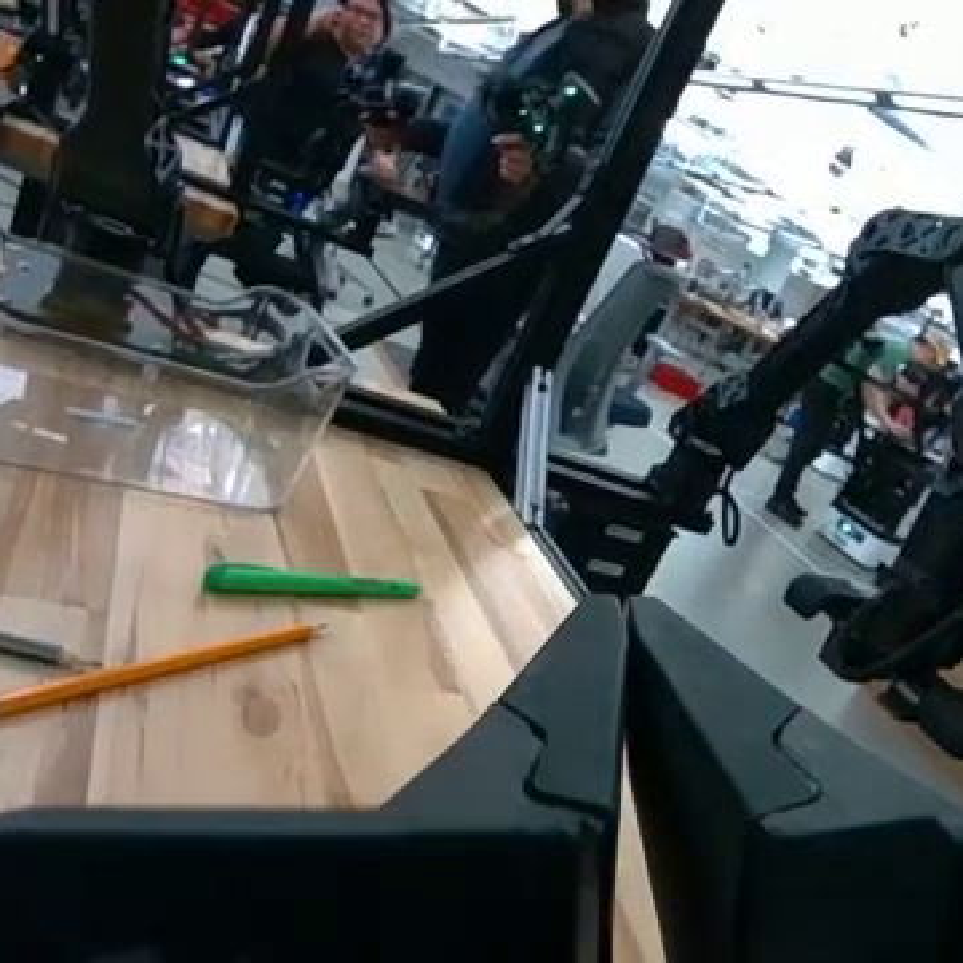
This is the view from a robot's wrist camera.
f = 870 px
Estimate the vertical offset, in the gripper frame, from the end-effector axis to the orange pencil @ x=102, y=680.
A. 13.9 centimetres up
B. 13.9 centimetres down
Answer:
B.
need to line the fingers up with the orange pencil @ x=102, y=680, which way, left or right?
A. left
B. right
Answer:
A.
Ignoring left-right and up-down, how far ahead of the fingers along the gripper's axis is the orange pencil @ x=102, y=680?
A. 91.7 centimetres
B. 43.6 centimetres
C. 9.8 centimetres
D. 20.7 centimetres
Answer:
D.
